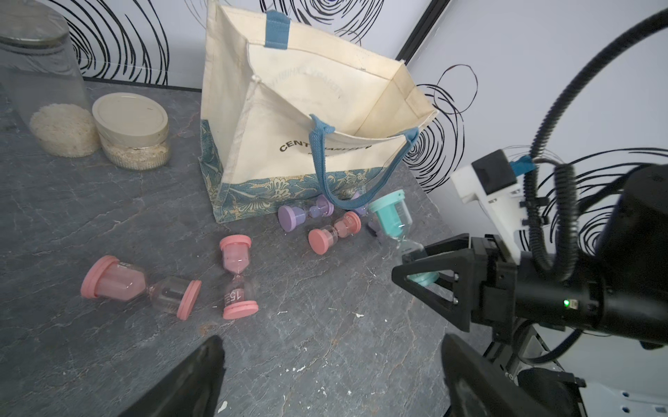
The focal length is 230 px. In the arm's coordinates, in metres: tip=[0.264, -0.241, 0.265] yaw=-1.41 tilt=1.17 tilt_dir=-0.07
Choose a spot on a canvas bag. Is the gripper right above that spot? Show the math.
Canvas bag: at (293, 83)
Where the gripper would land: (230, 380)
Offset right in the picture: about -0.015 m, ignoring height (the point only appears right of the landing spot because of the viewpoint)
Offset up in the picture: about 0.379 m
Picture right, in the arm's axes = (cos(yaw), sin(yaw)) = (cos(-1.41), sin(-1.41)) = (0.160, -0.987)
Picture up, in the arm's axes = (-sin(yaw), cos(yaw)) = (0.987, 0.160)
Move = offset right * picture right + offset up * picture up = -0.015 * (0.160, -0.987) + 0.379 * (0.987, 0.160) = (0.372, 0.075) m
Target = tip + move = (0.264, -0.241) + (0.372, 0.075) = (0.636, -0.166) m
Length of the move = sqrt(0.372^2 + 0.075^2) = 0.379 m
Lined up (within 0.02 m)? 0.379 >= 0.02, so no
